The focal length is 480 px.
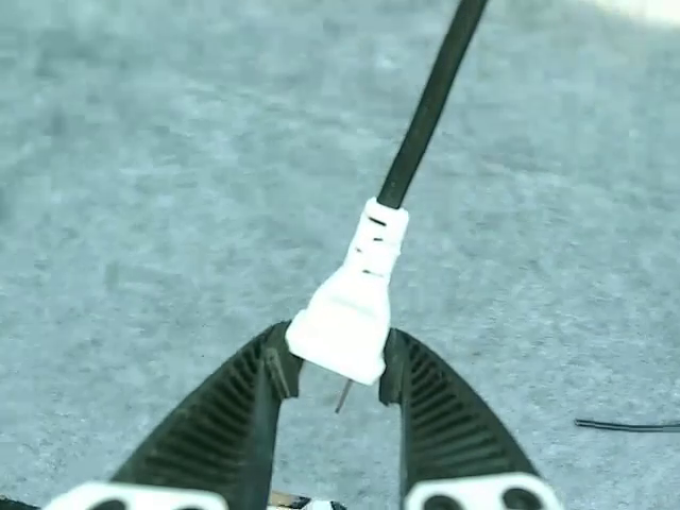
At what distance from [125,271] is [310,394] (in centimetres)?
10.9

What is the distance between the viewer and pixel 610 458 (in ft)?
0.876

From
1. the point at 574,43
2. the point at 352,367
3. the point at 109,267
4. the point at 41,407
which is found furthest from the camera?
the point at 41,407

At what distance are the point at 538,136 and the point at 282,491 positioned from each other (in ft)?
0.761

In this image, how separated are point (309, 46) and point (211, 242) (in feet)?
0.310

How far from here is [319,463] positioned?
26.8 cm

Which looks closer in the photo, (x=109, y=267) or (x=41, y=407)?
(x=109, y=267)

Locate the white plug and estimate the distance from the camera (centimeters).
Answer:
(345,320), 11.7 centimeters

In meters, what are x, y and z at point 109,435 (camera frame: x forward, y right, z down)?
(0.262, -0.133, 0.098)

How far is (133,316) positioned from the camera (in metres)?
0.233

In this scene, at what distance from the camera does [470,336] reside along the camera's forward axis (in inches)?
9.32

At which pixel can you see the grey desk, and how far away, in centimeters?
[129, 159], 20.4 centimeters

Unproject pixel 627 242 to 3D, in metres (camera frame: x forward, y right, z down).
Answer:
(0.217, 0.123, -0.006)

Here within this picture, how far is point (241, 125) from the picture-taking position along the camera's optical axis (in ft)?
0.649

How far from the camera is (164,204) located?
211 millimetres

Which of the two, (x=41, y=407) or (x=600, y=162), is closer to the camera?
(x=600, y=162)

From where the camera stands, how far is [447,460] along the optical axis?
86mm

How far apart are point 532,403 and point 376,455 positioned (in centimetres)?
8.9

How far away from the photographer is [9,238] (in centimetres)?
21.7
